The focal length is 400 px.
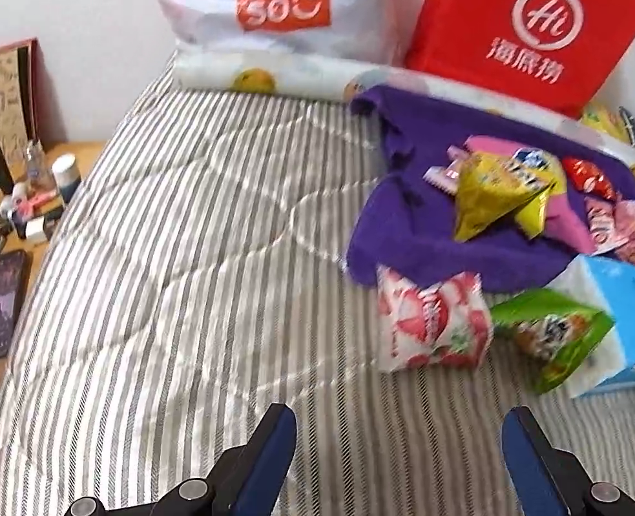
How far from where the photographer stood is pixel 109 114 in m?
0.56

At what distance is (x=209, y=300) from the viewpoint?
232 mm

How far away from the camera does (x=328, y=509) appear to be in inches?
6.37

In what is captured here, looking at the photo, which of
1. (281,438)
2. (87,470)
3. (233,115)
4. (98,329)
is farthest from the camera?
(233,115)

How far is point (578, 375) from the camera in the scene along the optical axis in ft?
0.68

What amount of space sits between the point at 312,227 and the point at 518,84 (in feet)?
1.08

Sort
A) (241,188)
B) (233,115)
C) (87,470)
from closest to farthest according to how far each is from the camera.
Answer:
(87,470)
(241,188)
(233,115)

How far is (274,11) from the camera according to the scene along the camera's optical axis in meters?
0.33

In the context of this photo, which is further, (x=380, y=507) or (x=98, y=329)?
(x=98, y=329)

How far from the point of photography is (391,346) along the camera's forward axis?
21.7 cm

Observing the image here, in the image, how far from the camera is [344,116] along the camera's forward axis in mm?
380

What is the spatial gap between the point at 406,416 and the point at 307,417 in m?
0.05

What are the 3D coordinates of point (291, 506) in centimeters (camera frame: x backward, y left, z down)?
(-16.1, 1.7, 11.5)

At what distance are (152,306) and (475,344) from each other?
192 millimetres

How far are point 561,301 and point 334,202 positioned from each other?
0.17 m

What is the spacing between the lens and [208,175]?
0.30 meters

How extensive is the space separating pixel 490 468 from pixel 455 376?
0.06m

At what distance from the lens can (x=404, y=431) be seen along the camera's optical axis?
0.626 ft

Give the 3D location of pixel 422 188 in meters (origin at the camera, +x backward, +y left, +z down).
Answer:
(-0.312, -0.083, -0.057)

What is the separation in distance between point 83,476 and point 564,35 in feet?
1.85

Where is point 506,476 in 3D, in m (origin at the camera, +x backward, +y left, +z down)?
(-0.176, -0.100, 0.120)

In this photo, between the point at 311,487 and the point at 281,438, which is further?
the point at 311,487
